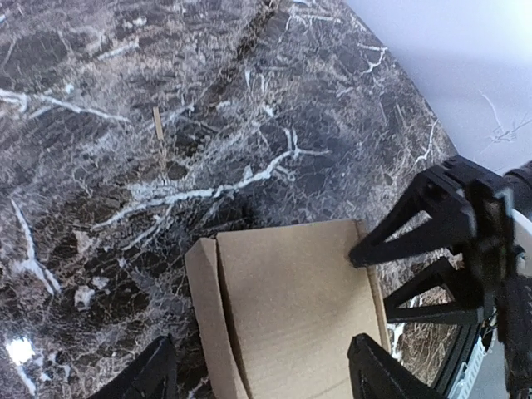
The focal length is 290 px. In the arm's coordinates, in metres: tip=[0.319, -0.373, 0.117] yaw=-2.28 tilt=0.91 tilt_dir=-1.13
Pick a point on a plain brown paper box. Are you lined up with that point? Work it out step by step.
Plain brown paper box: pixel (281, 299)
Where the gripper would land if lowered vertically: (224, 340)
Error right in the image ≈ 0.029 m
Error up in the image ≈ 0.021 m
Image right, in the arm's axes = (cos(yaw), sin(yaw)) = (cos(-2.28), sin(-2.28)) = (-0.651, -0.759)
Image up, in the arm's axes = (-sin(yaw), cos(yaw)) = (0.759, -0.651)
Move = error right * image right + error up * image up = 0.029 * (-0.651, -0.759) + 0.021 * (0.759, -0.651) = (-0.003, -0.036) m
Target = tip + move = (0.319, -0.373) + (-0.003, -0.036) = (0.316, -0.409) m
Distance to move = sqrt((-0.003)^2 + (-0.036)^2) = 0.036 m
Lined up (within 0.02 m)? 0.036 >= 0.02, so no
